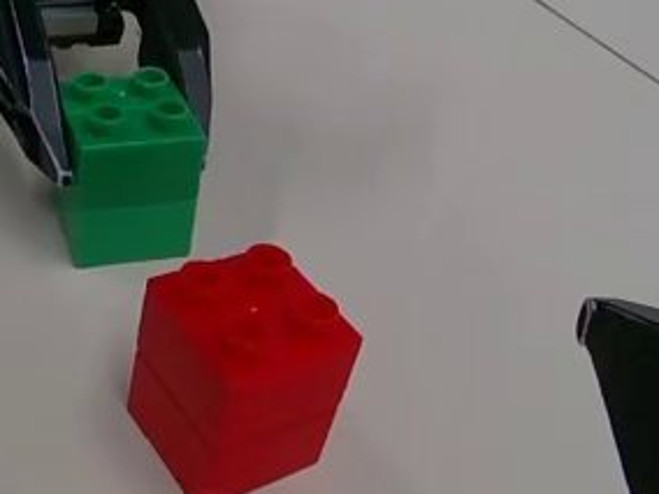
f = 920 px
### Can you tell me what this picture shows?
A black gripper is around a stack of green toy bricks, with a stack of red toy bricks nearby on a pale surface and another dark object at the right edge.

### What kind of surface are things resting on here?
A plain, pale grey-white surface

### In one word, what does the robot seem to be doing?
Grasping

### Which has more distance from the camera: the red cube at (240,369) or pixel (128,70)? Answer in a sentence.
That's pixel (128,70).

